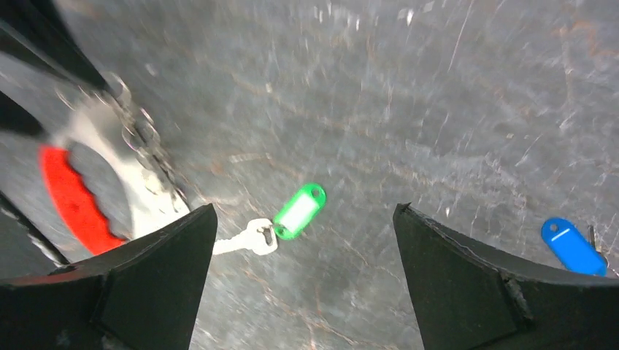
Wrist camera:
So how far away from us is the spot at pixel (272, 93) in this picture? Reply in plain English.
The spot at pixel (272, 93) sits 25.6 centimeters from the camera.

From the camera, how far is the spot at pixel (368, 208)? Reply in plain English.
The spot at pixel (368, 208) sits 23.7 centimeters from the camera.

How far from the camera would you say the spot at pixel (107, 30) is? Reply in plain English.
The spot at pixel (107, 30) appears at a camera distance of 27.7 centimeters.

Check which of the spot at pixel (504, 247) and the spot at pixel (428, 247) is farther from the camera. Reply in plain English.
Between the spot at pixel (504, 247) and the spot at pixel (428, 247), the more distant from the lens is the spot at pixel (504, 247).

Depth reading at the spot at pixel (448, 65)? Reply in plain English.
The z-distance from the camera to the spot at pixel (448, 65) is 24.6 centimeters.

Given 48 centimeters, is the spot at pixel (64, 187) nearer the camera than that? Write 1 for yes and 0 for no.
1

